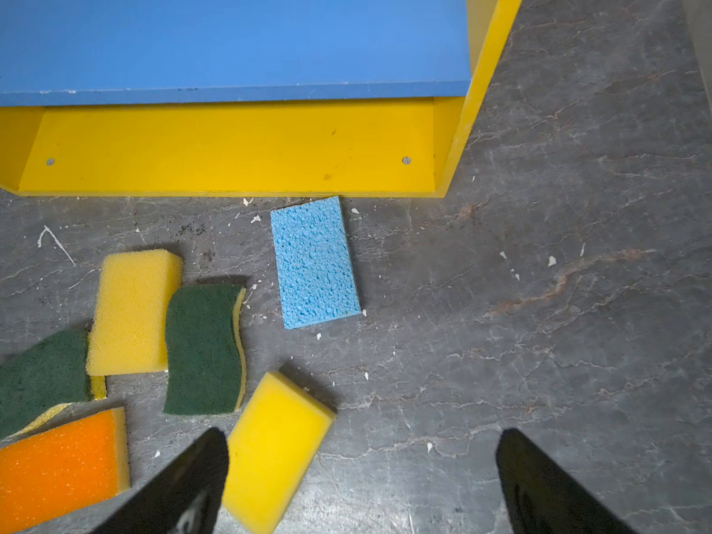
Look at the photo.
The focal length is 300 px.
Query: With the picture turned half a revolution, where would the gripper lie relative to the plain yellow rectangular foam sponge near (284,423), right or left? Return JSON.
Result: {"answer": "left"}
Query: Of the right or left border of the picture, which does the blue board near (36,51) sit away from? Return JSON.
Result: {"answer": "right"}
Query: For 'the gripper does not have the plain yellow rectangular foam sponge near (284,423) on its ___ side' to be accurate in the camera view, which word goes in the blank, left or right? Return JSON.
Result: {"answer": "right"}
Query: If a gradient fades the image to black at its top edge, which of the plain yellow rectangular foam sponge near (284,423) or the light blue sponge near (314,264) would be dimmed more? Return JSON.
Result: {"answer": "the light blue sponge"}
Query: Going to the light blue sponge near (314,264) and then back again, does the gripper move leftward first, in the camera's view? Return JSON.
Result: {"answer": "yes"}
